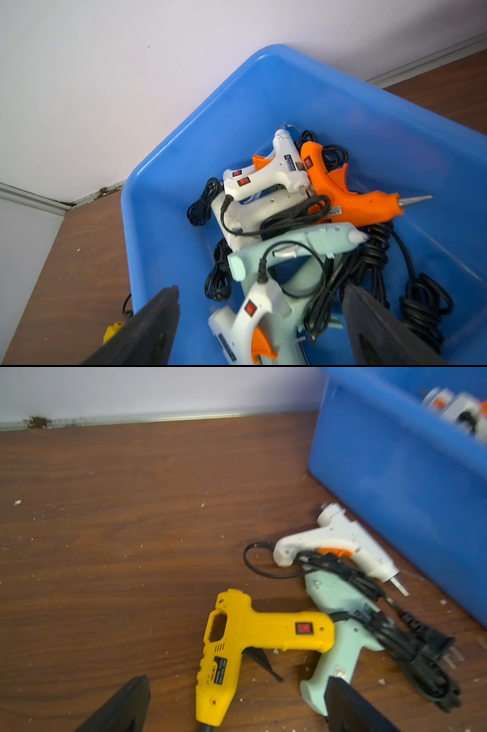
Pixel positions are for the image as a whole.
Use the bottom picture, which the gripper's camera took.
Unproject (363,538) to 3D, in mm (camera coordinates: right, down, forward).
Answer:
(135, -10, 241)

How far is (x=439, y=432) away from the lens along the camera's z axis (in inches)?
6.51

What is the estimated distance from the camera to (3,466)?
0.927ft

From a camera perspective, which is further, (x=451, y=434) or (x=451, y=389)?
(x=451, y=389)

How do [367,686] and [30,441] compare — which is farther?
[30,441]

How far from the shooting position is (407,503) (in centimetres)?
21.5

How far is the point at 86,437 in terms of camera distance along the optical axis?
12.64 inches

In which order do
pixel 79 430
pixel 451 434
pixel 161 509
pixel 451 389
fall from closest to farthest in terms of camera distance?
pixel 451 434 < pixel 161 509 < pixel 79 430 < pixel 451 389

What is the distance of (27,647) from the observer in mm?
182

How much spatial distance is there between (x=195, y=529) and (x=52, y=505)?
19.2cm

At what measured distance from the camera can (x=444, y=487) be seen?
18.3 cm

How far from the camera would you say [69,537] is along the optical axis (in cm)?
23.9

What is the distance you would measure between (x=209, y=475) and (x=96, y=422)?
22.1 centimetres

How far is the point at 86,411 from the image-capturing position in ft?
1.15

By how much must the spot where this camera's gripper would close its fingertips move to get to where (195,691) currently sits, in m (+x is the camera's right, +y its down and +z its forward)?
(-0.040, 0.066, 0.088)

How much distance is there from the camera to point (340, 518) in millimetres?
252

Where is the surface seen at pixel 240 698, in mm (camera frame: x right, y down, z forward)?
(-3, 129, 181)

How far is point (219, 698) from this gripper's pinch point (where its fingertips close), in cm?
8.6

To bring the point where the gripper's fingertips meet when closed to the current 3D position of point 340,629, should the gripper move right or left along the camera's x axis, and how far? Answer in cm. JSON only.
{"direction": "right", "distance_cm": 9.4}

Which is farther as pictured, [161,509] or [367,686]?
[161,509]

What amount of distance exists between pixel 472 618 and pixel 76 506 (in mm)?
482

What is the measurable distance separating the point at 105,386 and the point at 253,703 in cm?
46.0

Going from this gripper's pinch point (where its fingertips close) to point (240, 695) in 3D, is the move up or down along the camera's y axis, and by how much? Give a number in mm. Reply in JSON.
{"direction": "down", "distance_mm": 70}

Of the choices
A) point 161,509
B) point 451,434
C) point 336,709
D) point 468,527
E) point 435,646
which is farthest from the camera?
point 161,509

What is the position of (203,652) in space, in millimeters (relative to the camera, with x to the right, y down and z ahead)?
(-40, 96, 195)

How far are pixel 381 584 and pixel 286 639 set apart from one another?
5.71 inches

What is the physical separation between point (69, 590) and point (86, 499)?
4.74 inches
